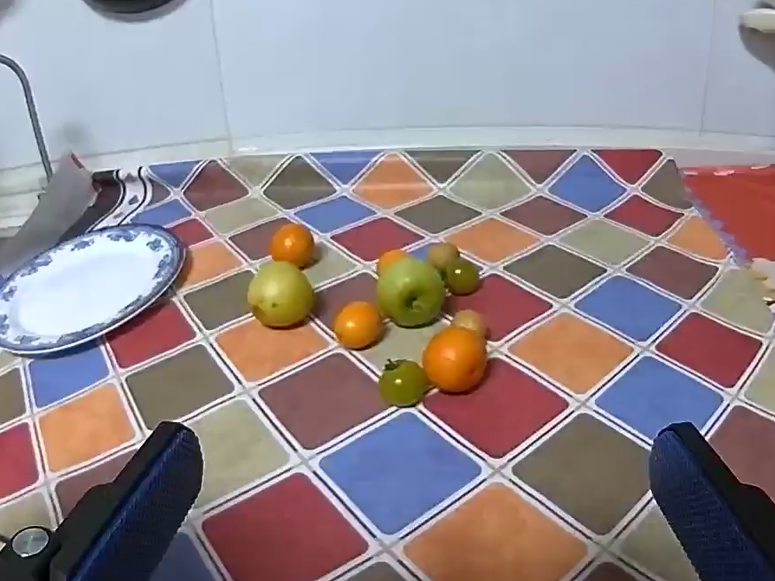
[request] Scanning this image left to right, as in English, would you reach the blue-and-white plate @ 99,278 before or after the centre?
[reply] Before.
[request] Want the blue-and-white plate @ 99,278 closer to the image centre? Push it from which side, right or left?
[reply] Left.
